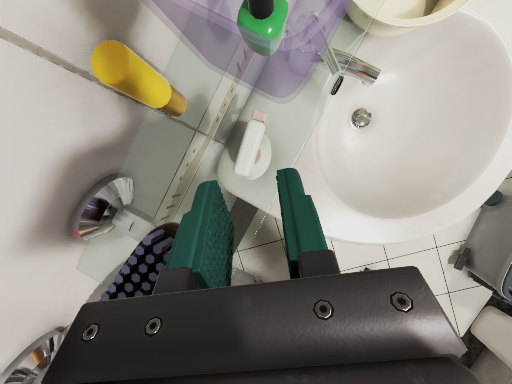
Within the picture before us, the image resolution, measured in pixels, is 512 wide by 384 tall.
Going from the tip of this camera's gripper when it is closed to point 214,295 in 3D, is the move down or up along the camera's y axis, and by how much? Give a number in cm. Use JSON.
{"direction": "down", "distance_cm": 2.3}

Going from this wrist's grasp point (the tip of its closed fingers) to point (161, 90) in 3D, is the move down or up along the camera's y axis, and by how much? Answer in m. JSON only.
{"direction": "up", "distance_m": 0.064}

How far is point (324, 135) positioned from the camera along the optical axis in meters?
0.54

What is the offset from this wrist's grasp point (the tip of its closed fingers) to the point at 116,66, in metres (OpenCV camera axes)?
(-0.063, -0.063, -0.021)

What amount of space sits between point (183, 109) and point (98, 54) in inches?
2.73

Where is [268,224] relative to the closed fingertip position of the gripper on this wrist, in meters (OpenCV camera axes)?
(0.068, 0.168, 1.157)

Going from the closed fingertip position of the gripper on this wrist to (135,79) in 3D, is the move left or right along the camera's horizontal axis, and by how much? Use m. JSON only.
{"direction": "left", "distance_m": 0.057}

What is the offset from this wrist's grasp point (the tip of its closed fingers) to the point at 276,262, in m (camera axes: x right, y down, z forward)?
(0.112, 0.376, 1.171)

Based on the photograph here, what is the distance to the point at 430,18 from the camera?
1.184 ft

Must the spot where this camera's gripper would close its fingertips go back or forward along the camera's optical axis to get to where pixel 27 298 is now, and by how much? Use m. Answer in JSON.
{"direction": "forward", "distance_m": 0.049}

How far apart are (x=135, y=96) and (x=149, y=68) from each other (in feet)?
0.05

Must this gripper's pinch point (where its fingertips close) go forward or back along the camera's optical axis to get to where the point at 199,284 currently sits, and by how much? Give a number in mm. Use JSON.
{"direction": "back", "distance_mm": 45}

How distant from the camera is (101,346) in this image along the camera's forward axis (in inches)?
2.39

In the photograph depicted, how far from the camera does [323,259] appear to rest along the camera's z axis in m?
0.07

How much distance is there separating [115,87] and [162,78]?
0.03 m

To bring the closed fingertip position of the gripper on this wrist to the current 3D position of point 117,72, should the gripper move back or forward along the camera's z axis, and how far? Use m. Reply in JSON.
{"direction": "back", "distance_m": 0.020}

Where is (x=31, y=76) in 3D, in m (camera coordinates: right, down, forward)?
(-0.102, -0.053, 0.110)

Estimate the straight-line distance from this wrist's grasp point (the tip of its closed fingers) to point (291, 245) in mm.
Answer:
53

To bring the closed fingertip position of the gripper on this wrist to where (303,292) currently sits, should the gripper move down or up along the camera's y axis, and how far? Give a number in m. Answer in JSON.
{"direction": "down", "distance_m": 0.020}

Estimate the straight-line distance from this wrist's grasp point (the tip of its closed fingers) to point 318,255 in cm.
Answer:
6.2
